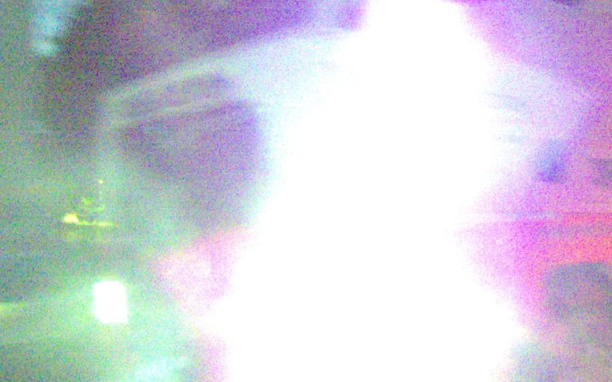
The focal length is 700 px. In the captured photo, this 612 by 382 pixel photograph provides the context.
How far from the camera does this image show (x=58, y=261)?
6580 millimetres

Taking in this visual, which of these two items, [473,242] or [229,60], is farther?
[229,60]

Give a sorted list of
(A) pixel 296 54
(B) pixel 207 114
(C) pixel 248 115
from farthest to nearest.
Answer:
(B) pixel 207 114 > (C) pixel 248 115 > (A) pixel 296 54

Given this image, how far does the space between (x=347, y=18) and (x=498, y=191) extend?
36.5 inches

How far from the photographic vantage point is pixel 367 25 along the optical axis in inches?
109

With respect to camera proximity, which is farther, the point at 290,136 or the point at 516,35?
the point at 290,136

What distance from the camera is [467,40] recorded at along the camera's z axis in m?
2.74

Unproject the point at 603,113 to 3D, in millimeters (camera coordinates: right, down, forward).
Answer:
(1422, -355, 3239)

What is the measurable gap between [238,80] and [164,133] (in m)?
1.01

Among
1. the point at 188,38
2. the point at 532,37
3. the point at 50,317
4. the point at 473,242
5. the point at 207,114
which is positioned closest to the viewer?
the point at 473,242

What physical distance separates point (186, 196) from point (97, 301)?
2307 mm

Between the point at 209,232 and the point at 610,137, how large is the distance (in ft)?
6.96

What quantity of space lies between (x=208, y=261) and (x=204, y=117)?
0.76 metres

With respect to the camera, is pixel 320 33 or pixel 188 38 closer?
pixel 320 33

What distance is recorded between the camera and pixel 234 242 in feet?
11.8

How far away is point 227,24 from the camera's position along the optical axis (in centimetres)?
384

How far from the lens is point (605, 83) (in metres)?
3.27

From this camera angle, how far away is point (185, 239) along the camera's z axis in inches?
161

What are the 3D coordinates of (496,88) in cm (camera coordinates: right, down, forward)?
(78, -40, 281)

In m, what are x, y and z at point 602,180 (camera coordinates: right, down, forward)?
(1.42, -0.05, 3.24)

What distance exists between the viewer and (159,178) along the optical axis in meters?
4.37

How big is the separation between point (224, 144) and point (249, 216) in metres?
0.41

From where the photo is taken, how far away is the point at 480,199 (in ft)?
9.18
